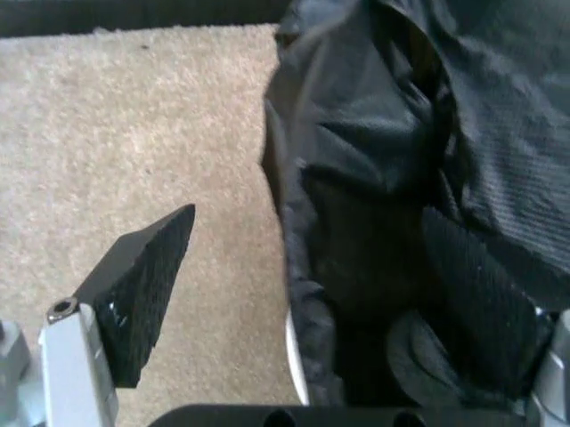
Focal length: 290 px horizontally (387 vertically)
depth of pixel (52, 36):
45.4 cm.
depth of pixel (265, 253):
37.5 cm.
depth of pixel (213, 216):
38.6 cm.
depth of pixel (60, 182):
38.0 cm.
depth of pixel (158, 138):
41.9 cm.
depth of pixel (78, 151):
39.9 cm.
